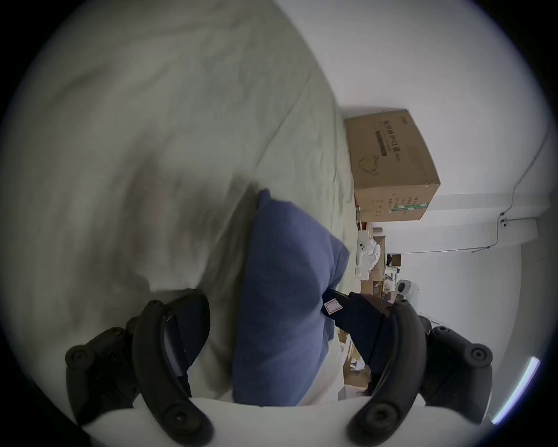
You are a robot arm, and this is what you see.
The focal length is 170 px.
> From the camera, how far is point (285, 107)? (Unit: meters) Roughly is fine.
About 0.19 meters.
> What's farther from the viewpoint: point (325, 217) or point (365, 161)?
Point (365, 161).
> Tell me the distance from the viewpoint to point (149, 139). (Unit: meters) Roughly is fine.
About 0.06 meters.
